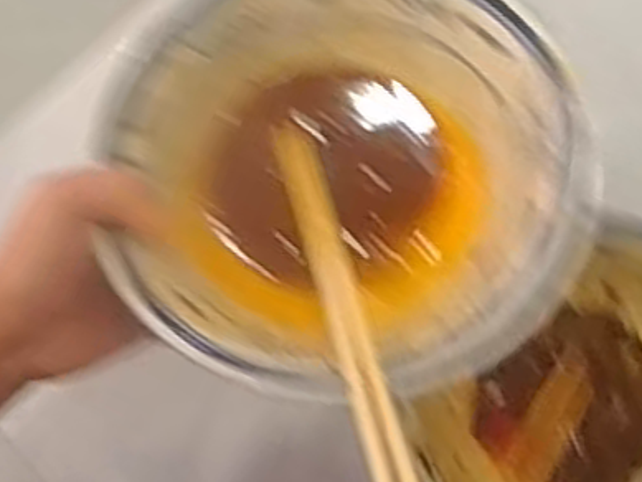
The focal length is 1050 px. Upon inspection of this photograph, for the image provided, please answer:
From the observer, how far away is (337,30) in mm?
474

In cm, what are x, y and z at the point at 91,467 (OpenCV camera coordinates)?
(-13.7, 13.4, 62.0)

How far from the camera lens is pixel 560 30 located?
2.288 ft

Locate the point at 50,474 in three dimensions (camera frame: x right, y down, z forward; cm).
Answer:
(-16.1, 13.8, 61.8)

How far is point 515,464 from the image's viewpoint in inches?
21.93

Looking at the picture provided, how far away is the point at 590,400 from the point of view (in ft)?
1.949

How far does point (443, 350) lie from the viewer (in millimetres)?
395

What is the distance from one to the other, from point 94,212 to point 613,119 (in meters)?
0.394

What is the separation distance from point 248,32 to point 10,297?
0.161 metres

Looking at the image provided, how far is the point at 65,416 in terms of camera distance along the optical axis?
2.045ft

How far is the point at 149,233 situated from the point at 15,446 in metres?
0.249

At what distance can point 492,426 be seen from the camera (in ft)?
1.895

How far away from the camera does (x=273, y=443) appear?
2.001 ft

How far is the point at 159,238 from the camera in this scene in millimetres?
436

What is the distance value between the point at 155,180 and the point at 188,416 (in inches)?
8.66

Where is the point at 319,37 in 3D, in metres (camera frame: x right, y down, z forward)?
(-0.001, -0.093, 0.476)
